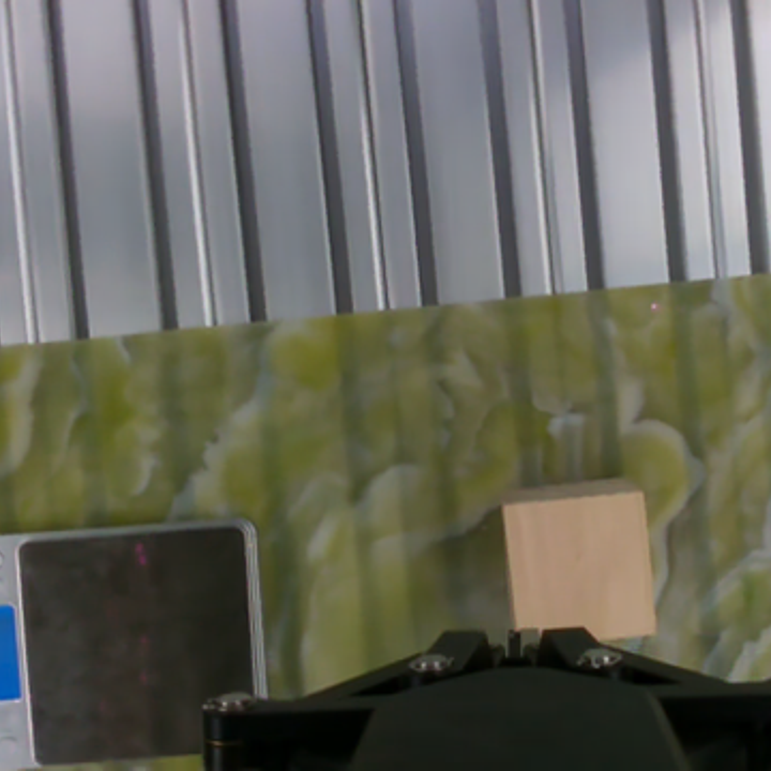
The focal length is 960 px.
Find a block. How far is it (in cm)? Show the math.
Location: (577, 562)
Edges: (509, 570), (650, 555)
Size in the image = sqrt((650 - 509)^2 + (570 - 555)^2) = 142 px
Physical size: about 5.9 cm
Depth = focal length * physical size / size in the image = 960 * 5.9 / 142 = 39.9 cm
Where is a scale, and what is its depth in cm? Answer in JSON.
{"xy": [112, 639], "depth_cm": 43.3}
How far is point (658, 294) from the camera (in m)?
0.462
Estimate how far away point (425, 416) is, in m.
0.455
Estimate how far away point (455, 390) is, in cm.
45.6
